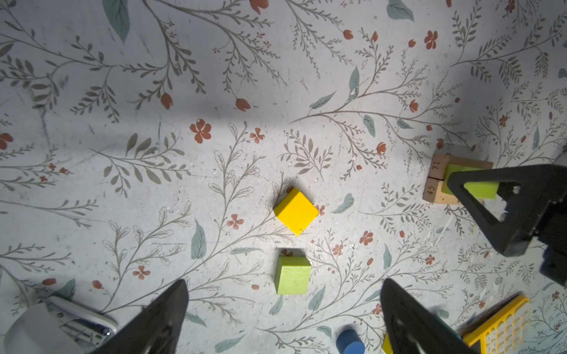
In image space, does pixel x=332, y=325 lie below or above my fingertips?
In the image, pixel x=332, y=325 is below the fingertips.
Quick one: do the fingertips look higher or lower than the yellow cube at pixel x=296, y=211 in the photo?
The fingertips are lower in the photo.
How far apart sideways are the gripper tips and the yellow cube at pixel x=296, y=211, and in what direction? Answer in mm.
13 mm to the right to line up with the yellow cube at pixel x=296, y=211.
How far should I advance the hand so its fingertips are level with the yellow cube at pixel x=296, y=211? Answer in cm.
The yellow cube at pixel x=296, y=211: 8.7 cm.
